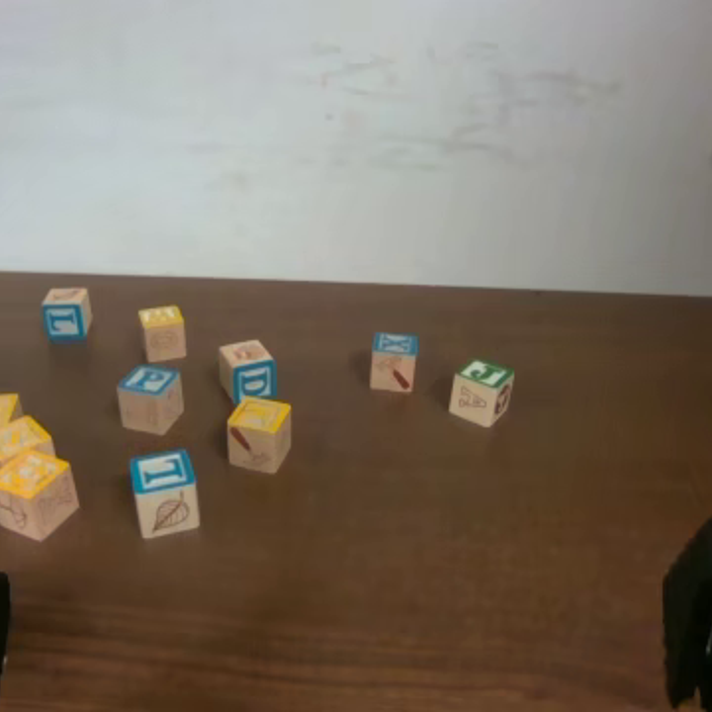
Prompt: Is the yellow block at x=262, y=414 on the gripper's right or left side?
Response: left

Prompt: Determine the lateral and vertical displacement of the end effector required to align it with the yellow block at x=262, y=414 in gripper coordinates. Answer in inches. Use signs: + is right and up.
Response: [-1.0, -4.6]

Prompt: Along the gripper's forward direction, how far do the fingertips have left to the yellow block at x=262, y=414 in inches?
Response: 10.0

